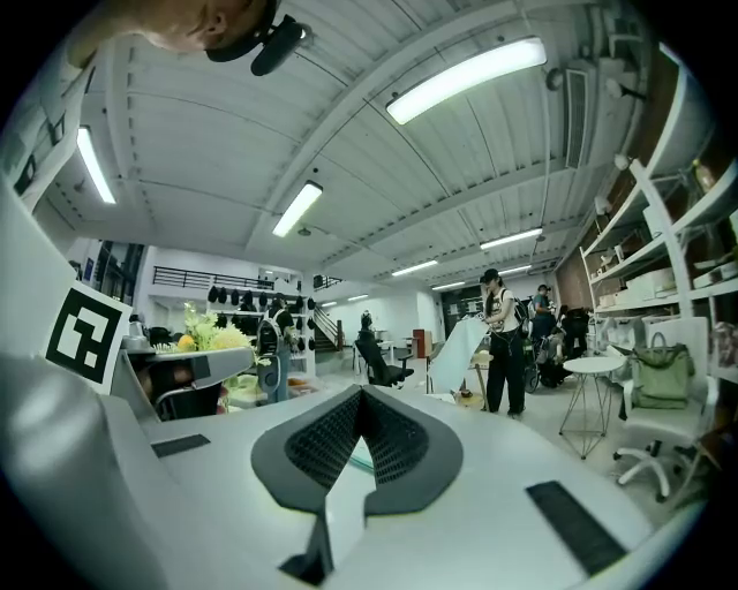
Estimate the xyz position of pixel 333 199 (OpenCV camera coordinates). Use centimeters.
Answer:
(-42.4, -142.7, 223.3)

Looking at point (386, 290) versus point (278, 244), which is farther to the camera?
point (386, 290)

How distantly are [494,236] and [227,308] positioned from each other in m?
5.45

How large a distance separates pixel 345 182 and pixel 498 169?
1.99 metres

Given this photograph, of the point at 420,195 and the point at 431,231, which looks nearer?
the point at 420,195

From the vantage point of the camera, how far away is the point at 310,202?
1767 millimetres

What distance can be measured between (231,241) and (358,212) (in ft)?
8.48

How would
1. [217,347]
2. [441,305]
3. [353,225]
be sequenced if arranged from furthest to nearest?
1. [441,305]
2. [353,225]
3. [217,347]

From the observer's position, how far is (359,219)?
8.993 feet

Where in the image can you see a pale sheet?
(460, 353)

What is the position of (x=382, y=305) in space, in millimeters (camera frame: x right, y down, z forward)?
(589, 166, 5547)

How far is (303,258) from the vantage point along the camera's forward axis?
411.6cm

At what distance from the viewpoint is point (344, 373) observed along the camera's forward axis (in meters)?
4.12

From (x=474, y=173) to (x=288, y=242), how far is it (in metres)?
3.35

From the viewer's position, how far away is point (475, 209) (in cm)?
242.9

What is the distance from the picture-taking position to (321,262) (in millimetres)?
4370

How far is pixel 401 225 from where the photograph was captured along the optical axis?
9.064 feet

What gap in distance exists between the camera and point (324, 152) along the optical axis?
4.878ft
